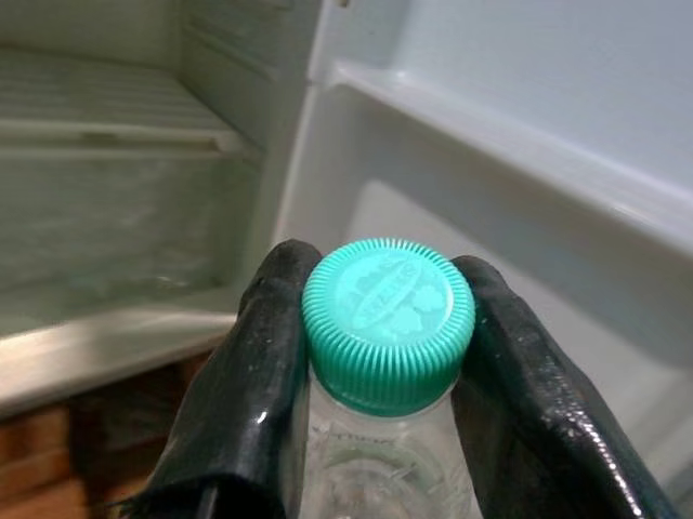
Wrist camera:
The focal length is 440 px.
Query: From where this photo was taken, how far away is the spot at pixel (512,36)?
Result: Roughly 29.3 cm from the viewpoint.
Query: From where this photo was taken, how far away is the spot at pixel (311,255)?
Result: Roughly 8.8 cm from the viewpoint.
Query: From where this photo was taken, how far away is the spot at pixel (460,129)?
Result: Roughly 27.6 cm from the viewpoint.
Query: From where this photo was taken, how far away is the spot at pixel (253,63)?
Result: Roughly 53.5 cm from the viewpoint.
